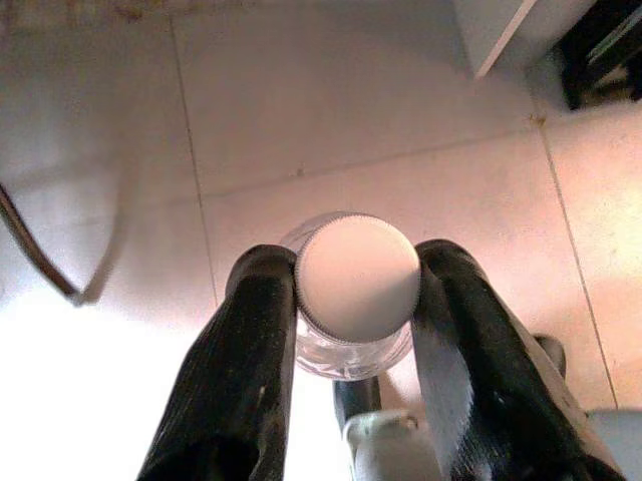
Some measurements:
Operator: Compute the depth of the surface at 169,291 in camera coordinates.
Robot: 66.7cm
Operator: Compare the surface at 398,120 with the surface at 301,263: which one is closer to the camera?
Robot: the surface at 301,263
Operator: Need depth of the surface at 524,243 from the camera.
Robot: 66.4cm
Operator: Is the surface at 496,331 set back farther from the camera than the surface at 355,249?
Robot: no
